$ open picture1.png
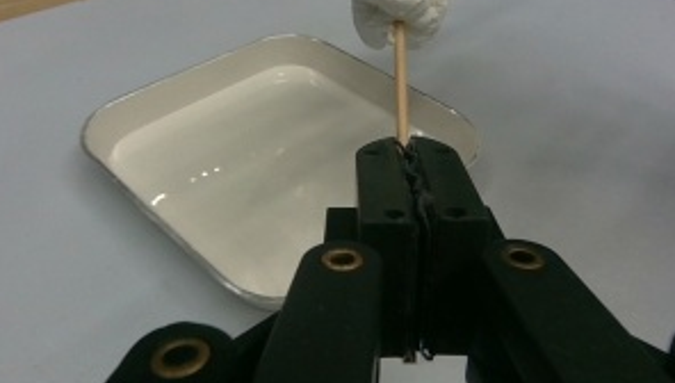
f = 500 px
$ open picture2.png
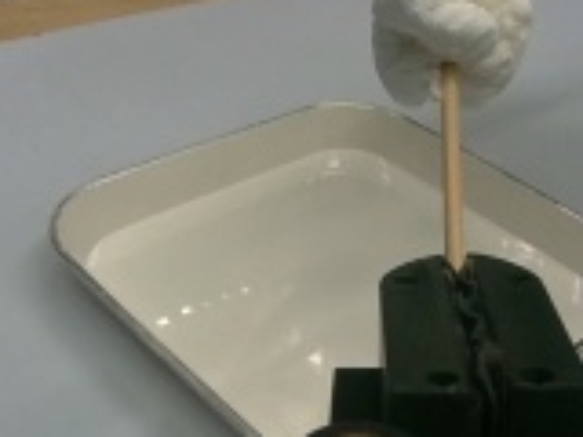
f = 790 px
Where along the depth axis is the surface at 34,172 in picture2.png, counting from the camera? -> roughly 31.1 centimeters
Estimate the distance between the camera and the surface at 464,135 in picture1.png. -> roughly 25.2 centimeters
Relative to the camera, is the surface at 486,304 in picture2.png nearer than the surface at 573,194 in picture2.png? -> yes
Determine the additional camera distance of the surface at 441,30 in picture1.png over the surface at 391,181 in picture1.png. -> roughly 27.3 centimeters
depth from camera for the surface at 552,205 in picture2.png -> roughly 27.8 centimeters
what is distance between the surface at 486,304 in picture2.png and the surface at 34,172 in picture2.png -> roughly 24.9 centimeters
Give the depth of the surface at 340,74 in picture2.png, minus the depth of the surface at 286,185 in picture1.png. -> 16.0 centimeters
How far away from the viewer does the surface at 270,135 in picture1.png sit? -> roughly 26.3 centimeters
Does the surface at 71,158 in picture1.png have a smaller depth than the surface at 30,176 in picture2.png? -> yes
